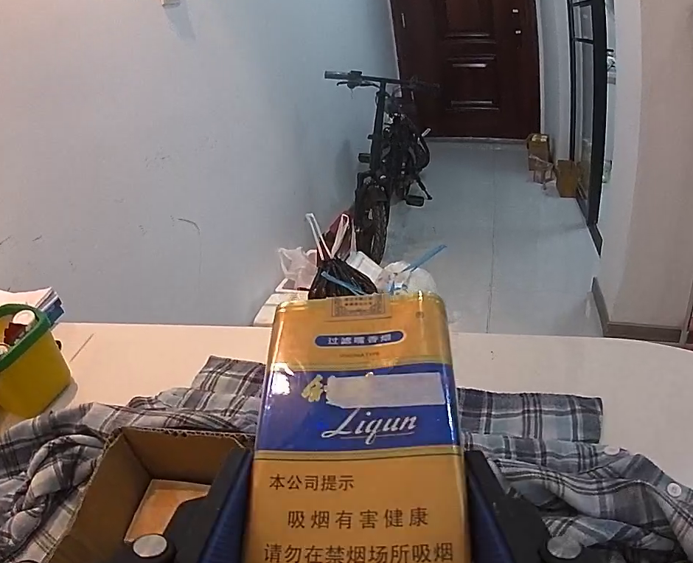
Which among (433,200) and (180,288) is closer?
(180,288)

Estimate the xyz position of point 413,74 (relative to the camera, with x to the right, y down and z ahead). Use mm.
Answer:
(584, -1848, 3706)

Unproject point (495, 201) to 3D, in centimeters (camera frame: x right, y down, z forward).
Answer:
(90.1, -50.1, 263.4)

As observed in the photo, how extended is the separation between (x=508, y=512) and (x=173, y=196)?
4.041ft

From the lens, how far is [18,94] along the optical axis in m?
0.662

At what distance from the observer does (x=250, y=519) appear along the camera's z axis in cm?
9.3

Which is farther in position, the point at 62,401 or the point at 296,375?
the point at 62,401

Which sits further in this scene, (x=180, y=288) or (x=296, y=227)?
(x=296, y=227)

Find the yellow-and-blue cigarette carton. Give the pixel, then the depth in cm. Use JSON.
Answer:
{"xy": [357, 439], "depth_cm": 10.5}

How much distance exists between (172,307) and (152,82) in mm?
617

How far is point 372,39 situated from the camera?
294.0cm

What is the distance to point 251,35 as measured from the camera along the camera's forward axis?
1481 millimetres

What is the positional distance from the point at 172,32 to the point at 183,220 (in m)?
0.562

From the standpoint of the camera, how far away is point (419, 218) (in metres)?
2.524

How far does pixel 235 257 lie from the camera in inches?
58.26

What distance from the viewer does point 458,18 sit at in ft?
10.915

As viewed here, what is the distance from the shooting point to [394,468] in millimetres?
98

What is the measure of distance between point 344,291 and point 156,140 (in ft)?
2.472
